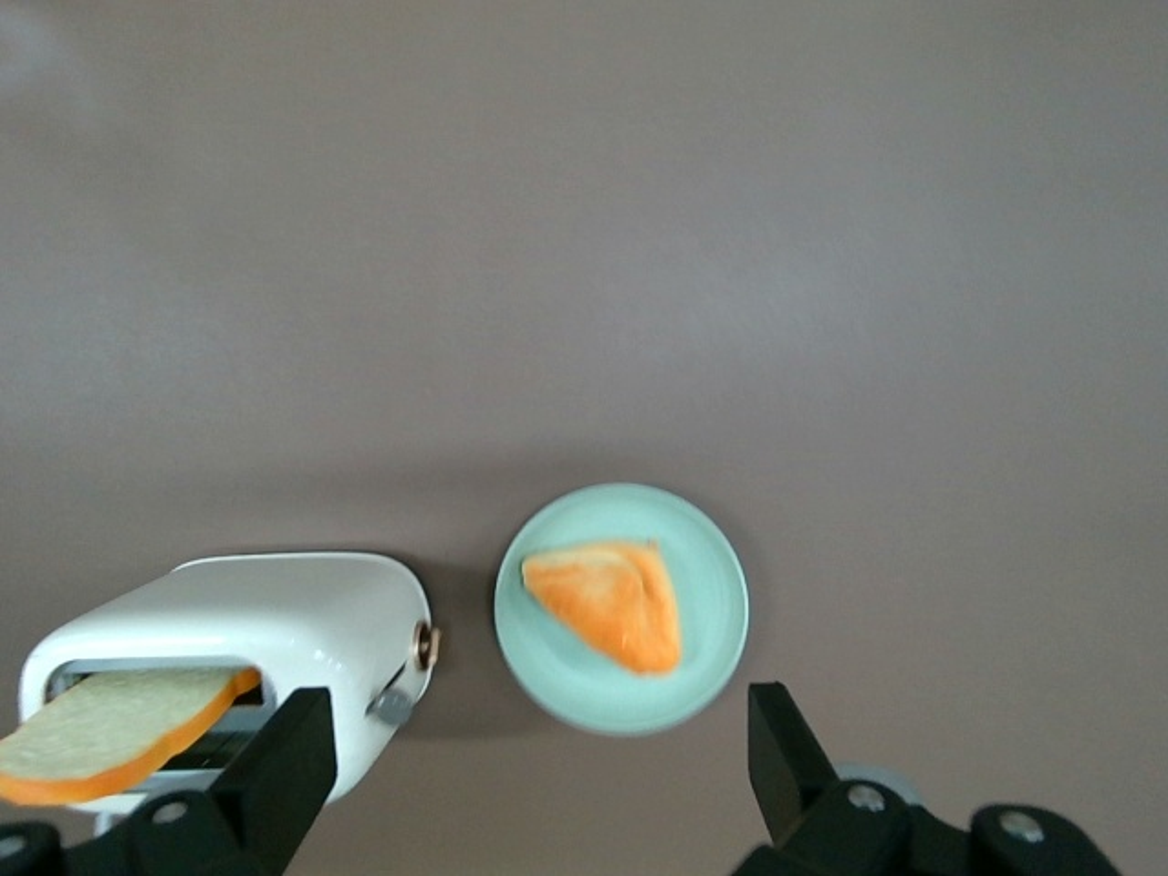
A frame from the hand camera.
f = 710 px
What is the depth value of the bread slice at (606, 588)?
53.0cm
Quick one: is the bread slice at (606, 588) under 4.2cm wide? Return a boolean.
False
